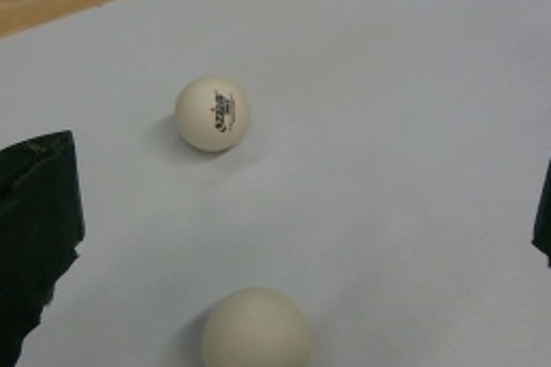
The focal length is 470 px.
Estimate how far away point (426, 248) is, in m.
0.229
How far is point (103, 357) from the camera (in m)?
0.182
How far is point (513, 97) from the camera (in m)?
0.318
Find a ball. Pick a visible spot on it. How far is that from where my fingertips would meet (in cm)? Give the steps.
Where the fingertips would meet: at (304, 165), depth ≈ 11.4 cm
Ball: at (212, 105), depth ≈ 23.4 cm
Ahead = object depth - fingertip depth = 23.4 - 11.4 = 12.0 cm
Right of the fingertips ≈ -3.6 cm
Down from the fingertips ≈ -2.2 cm
Total distance = √(ahead² + right² + down²) = √(12.0² + (-3.6)² + (-2.2)²) = 12.7 cm
